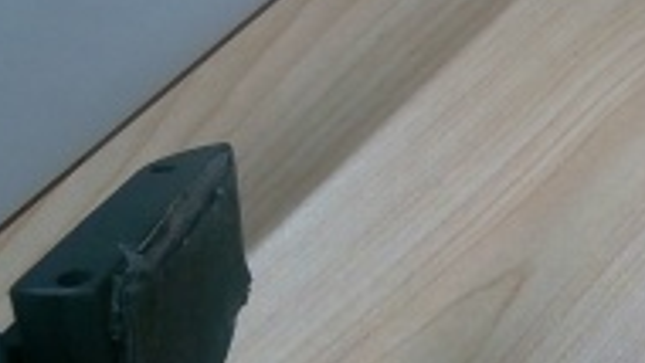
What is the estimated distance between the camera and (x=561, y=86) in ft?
0.608

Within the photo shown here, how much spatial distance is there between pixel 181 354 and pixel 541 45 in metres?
0.139

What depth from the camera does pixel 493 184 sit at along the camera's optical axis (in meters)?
0.177

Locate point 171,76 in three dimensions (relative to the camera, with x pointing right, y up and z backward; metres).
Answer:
(-0.035, 0.025, -0.187)

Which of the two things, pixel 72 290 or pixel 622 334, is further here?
pixel 622 334

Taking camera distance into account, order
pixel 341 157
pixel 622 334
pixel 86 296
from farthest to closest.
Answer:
pixel 341 157 → pixel 622 334 → pixel 86 296

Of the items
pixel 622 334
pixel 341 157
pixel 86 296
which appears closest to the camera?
pixel 86 296

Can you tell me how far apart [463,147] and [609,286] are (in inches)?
1.94

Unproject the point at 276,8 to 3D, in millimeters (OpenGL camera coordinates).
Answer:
(-11, 46, -200)

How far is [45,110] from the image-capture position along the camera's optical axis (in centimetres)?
16.0

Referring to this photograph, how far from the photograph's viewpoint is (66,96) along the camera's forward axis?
0.162 m

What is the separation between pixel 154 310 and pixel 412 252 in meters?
0.101

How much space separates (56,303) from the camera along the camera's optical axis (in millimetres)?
74

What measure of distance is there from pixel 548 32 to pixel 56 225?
0.131m

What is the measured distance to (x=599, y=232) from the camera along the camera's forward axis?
170 millimetres

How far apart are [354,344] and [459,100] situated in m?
0.067

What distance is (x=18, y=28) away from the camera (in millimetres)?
138

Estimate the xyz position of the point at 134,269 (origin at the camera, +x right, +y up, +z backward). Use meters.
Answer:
(-0.018, -0.009, -0.078)

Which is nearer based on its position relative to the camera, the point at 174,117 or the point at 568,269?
the point at 568,269

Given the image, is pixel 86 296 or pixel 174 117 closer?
pixel 86 296

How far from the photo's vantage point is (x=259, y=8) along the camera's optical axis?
197mm

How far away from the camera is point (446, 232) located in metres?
0.174
